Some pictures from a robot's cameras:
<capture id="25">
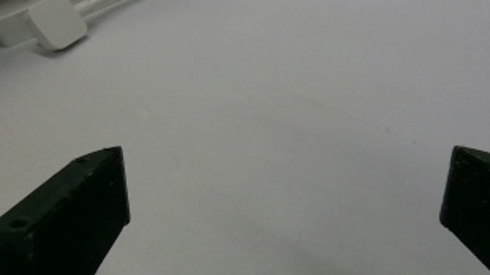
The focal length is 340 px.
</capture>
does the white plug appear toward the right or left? Left
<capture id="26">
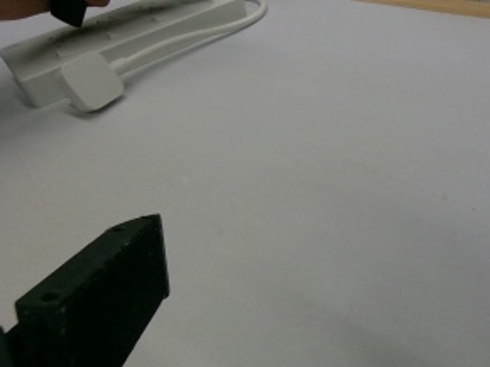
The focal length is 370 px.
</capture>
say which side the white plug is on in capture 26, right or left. Left
